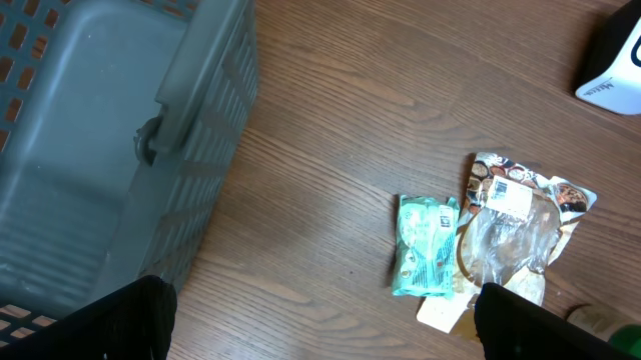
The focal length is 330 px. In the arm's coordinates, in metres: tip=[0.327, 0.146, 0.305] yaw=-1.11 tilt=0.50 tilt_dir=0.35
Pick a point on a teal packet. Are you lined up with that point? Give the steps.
Teal packet: pixel (428, 216)
Where the gripper would land: (306, 217)
Offset right in the image ~ 0.146 m
Offset up in the image ~ 0.004 m
Image right, in the arm's axes = (cos(yaw), sin(yaw)) = (cos(-1.11), sin(-1.11)) = (0.445, -0.896)
Image up, in the arm's axes = (-sin(yaw), cos(yaw)) = (0.896, 0.445)
Move = offset right * image right + offset up * image up = 0.146 * (0.445, -0.896) + 0.004 * (0.896, 0.445) = (0.069, -0.129) m
Goal = tip + move = (0.327, 0.146) + (0.069, -0.129) = (0.396, 0.017) m
Distance to move = sqrt(0.069**2 + (-0.129)**2) = 0.146 m
Lined up (within 0.02 m)? 0.146 >= 0.02, so no
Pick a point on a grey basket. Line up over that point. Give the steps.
Grey basket: pixel (114, 63)
Where the gripper would land: (306, 217)
Offset right in the image ~ -0.228 m
Offset up in the image ~ 0.182 m
Image right, in the arm's axes = (cos(yaw), sin(yaw)) = (cos(-1.11), sin(-1.11)) = (0.445, -0.896)
Image up, in the arm's axes = (-sin(yaw), cos(yaw)) = (0.896, 0.445)
Move = offset right * image right + offset up * image up = -0.228 * (0.445, -0.896) + 0.182 * (0.896, 0.445) = (0.062, 0.285) m
Goal = tip + move = (0.327, 0.146) + (0.062, 0.285) = (0.389, 0.431) m
Distance to move = sqrt(0.062**2 + 0.285**2) = 0.292 m
Lined up before the move (within 0.02 m)? 0.292 >= 0.02, so no
